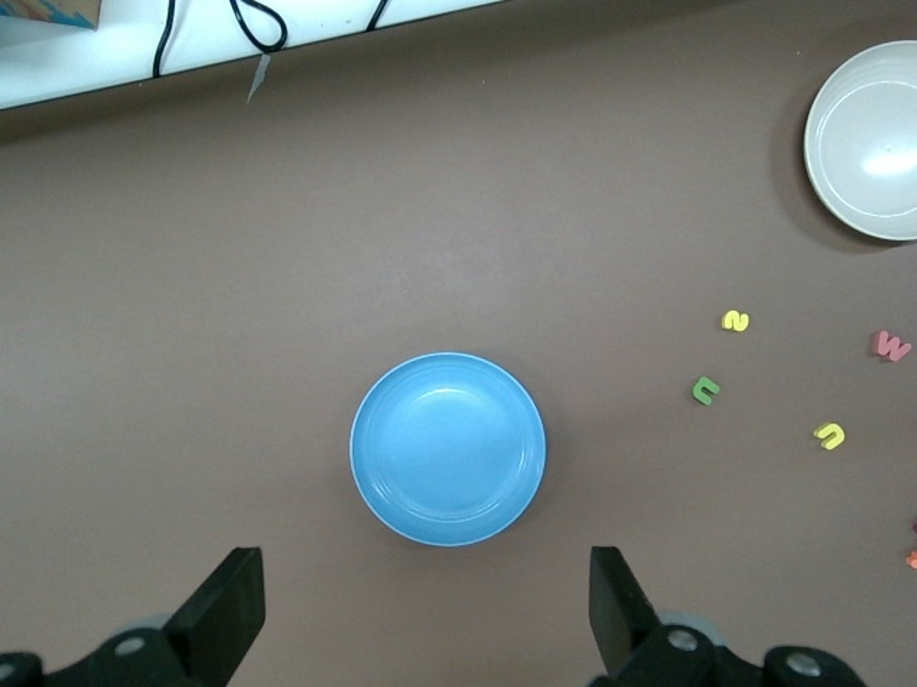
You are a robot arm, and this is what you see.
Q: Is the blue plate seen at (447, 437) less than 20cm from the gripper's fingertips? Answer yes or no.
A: no
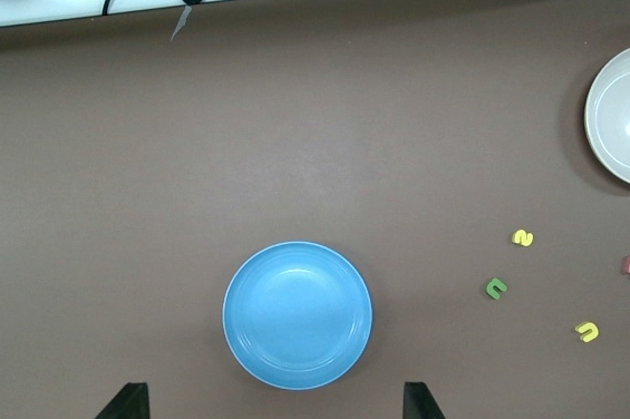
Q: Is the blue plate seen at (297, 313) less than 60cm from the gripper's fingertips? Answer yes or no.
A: yes
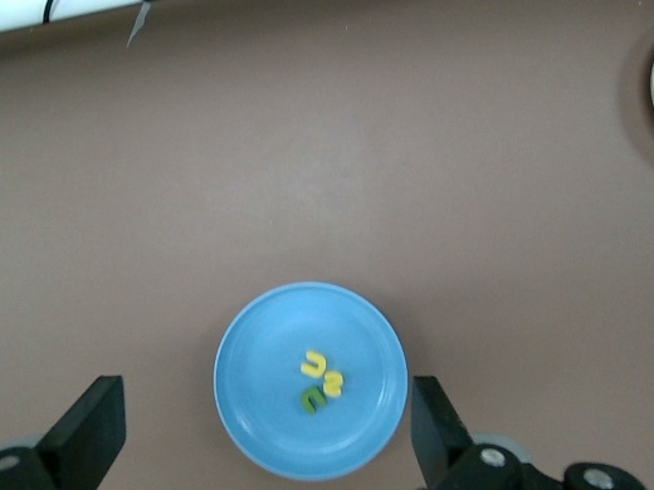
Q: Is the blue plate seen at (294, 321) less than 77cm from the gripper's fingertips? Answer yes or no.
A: yes
